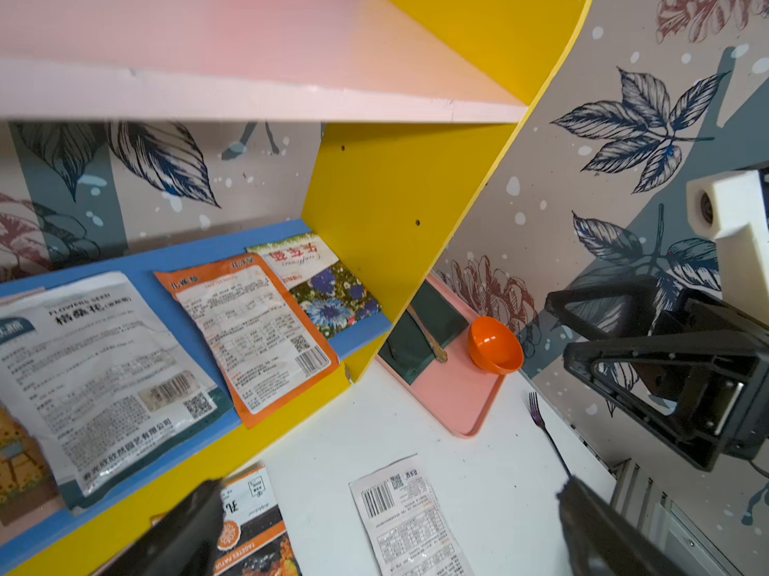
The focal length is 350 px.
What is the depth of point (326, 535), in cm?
39.5
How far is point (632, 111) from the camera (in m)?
0.543
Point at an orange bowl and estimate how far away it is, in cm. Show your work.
Location: (492, 346)
Endpoints: (469, 339), (522, 353)
Size in the image = √((522 - 469)² + (353 - 339)²) = 55 px
Physical size ≈ 10.3 cm
Depth = focal length × physical size / size in the image = 350 × 10.3 / 55 = 65.5 cm
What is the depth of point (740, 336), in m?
0.167
